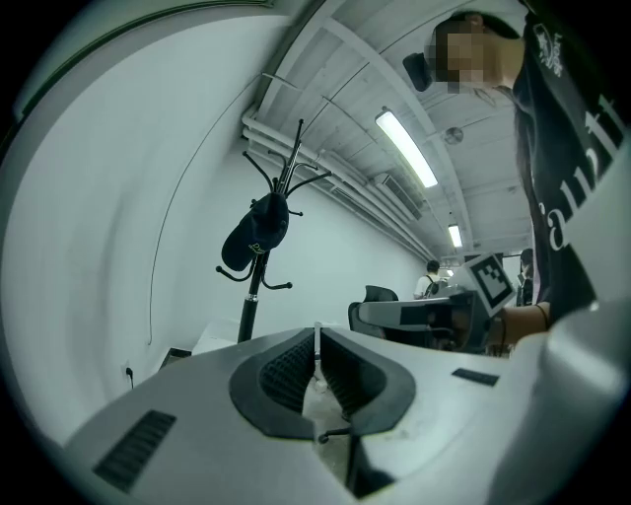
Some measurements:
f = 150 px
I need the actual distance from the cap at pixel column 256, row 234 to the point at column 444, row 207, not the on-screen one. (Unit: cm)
322.5 centimetres
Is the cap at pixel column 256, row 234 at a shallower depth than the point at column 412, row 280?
Yes.
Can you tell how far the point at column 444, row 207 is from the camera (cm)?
Looks like 222.1 centimetres.
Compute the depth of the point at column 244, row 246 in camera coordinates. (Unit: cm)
39.8 centimetres, roughly.
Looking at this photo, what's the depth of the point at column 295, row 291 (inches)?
71.0 inches.
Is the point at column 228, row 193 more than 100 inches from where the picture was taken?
No.
